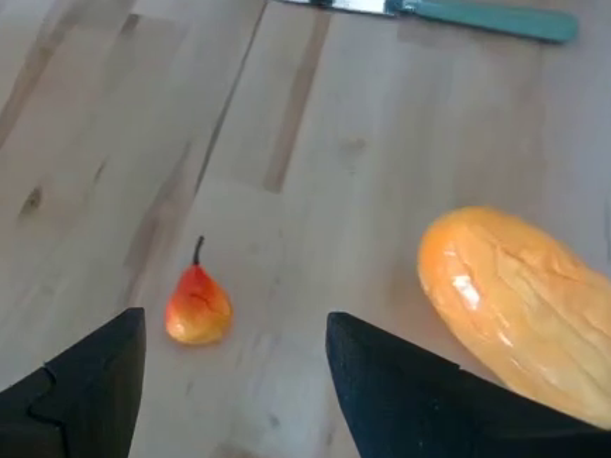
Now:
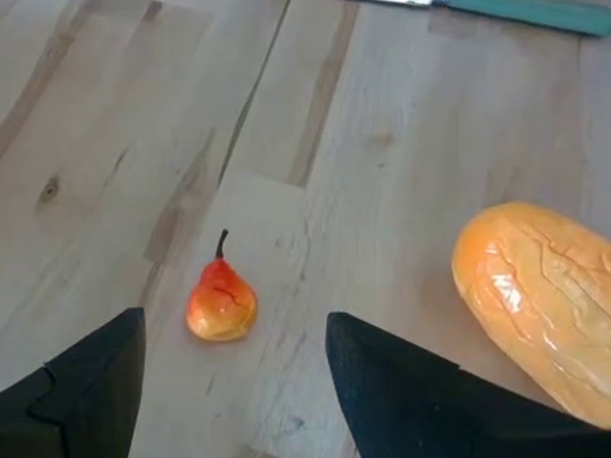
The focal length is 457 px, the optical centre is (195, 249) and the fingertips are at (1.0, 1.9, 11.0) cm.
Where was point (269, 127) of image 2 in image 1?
[245, 135]
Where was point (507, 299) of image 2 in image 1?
[466, 298]
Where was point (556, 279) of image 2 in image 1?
[510, 279]
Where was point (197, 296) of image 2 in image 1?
[174, 303]
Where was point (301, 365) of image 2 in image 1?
[277, 366]
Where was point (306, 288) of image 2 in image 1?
[280, 291]
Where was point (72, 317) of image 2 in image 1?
[56, 325]
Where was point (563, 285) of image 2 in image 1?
[516, 285]
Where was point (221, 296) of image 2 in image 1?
[197, 302]
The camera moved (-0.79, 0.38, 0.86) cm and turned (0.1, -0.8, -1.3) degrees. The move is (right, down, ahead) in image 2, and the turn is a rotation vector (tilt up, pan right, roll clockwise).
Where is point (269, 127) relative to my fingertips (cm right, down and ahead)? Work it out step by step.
In image 1: (245, 135)
Lens distortion: small, but the shift is too small to rely on once the turn is undone
Depth by eye ≈ 25.3 cm
Right of the camera = (x − centre x) × depth ÷ focal length = (269 − 195) × 25.3 ÷ 457 = 4.1 cm
Down from the camera = (y − centre y) × depth ÷ focal length = (127 − 249) × 25.3 ÷ 457 = -6.8 cm
From the fingertips = (right, down, depth) − fingertips = (4.1, -6.8, 25.3) − (1.0, 1.9, 11.0) = (3.1, -8.7, 14.3) cm
If I closed now, would that point be between the fingertips? no
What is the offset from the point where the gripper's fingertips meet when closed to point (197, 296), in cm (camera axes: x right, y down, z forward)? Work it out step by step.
In image 1: (174, 303)
Lens distortion: small
Without the rotation = (174, 303) rotated by (-0.1, 0.8, 1.3) degrees = (179, 303)
Parallax in x = 179 − 197 = -18 px
Pixels from centre = 179 − 195 = -16 px
Depth = (focal length × move right − pixels from centre × move ahead) ÷ parallax = (457 × (-0.79) − (-16) × 0.86) ÷ (-18) = (-361.03 − (-13.76)) ÷ (-18) = -347.27 ÷ (-18) = 19.3 cm
Right of the camera = (x − centre x) × depth ÷ focal length = (197 − 195) × 19.3 ÷ 457 = 0.1 cm
Down from the camera = (y − centre y) × depth ÷ focal length = (296 − 249) × 19.3 ÷ 457 = 2.0 cm
From the fingertips = (right, down, depth) − fingertips = (0.1, 2.0, 19.3) − (1.0, 1.9, 11.0) = (-0.9, 0.1, 8.3) cm
If I closed now, would that point be between the fingertips? no
